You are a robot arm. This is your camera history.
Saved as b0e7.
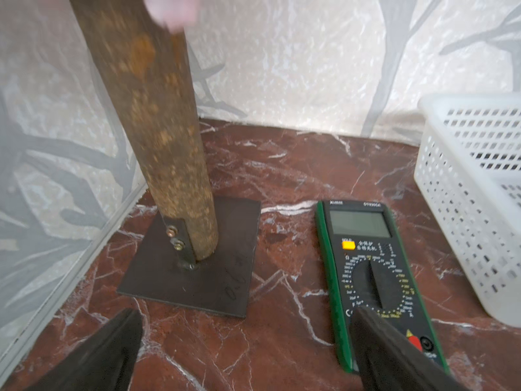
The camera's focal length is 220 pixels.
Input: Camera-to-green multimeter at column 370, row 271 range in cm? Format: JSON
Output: {"value_cm": 22.8}
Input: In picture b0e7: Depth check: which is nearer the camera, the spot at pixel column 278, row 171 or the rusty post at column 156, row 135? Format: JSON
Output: {"value": "rusty post at column 156, row 135"}
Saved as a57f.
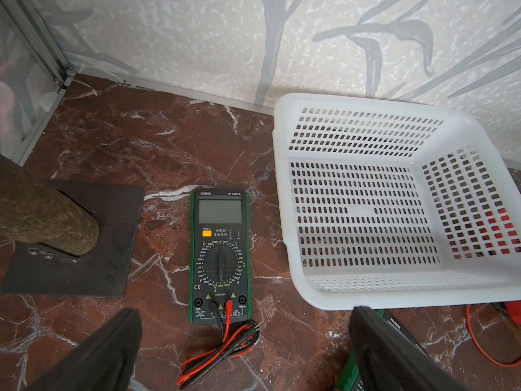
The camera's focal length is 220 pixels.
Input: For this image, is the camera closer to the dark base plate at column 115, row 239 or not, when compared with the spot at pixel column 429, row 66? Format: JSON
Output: {"value": true}
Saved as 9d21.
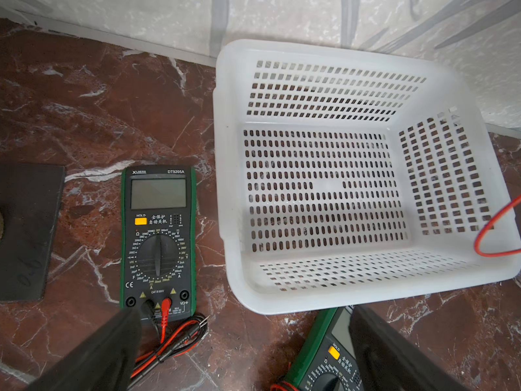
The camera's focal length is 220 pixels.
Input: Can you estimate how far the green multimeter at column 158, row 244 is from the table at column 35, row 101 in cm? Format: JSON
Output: {"value_cm": 24.4}
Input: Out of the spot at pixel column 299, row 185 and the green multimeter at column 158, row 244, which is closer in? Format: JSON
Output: {"value": "green multimeter at column 158, row 244"}
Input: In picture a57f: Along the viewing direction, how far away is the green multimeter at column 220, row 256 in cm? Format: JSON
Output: {"value_cm": 28.9}
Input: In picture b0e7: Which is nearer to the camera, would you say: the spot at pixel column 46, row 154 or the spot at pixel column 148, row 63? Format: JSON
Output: {"value": "spot at pixel column 148, row 63"}
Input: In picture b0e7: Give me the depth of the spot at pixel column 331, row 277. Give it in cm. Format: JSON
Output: {"value_cm": 22.9}
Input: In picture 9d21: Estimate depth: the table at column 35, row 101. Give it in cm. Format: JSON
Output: {"value_cm": 26.5}
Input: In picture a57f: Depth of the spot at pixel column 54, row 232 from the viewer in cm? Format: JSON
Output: {"value_cm": 20.6}
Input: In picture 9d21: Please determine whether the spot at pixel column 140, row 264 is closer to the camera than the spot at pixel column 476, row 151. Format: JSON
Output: {"value": true}
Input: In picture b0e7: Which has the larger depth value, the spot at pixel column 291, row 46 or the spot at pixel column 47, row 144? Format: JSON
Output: {"value": "spot at pixel column 291, row 46"}
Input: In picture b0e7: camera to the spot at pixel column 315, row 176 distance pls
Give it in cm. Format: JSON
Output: {"value_cm": 35.0}
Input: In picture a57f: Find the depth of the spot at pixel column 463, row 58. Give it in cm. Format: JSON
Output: {"value_cm": 36.9}
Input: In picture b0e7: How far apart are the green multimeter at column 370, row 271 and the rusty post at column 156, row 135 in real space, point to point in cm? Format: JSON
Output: {"value_cm": 22.4}
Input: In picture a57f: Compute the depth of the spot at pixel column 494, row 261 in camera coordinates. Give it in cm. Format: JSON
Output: {"value_cm": 34.4}
